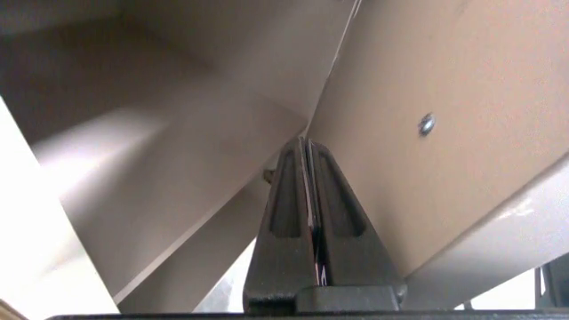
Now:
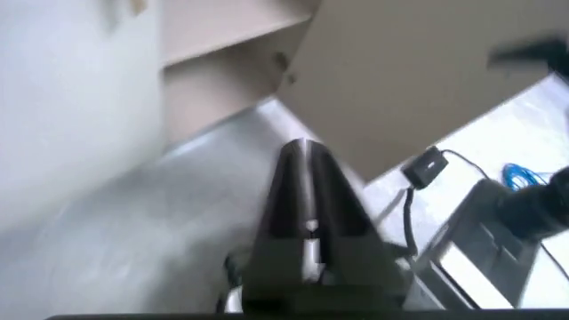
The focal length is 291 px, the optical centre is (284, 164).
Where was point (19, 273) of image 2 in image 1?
out of view
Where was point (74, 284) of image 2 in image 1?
out of view
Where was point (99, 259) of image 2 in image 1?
out of view
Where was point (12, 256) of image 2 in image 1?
out of view
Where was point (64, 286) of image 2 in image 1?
out of view
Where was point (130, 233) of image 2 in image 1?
out of view
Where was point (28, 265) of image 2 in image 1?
out of view
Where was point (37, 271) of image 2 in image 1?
out of view
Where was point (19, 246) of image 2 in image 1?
out of view
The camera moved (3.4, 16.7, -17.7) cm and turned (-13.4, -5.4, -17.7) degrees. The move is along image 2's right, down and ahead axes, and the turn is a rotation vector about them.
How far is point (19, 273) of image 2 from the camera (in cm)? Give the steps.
Match in image 1: out of view, so can't triangulate
Estimated depth ~ 57.8 cm
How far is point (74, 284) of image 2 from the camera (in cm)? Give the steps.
Match in image 1: out of view, so can't triangulate
Estimated depth ~ 60.8 cm
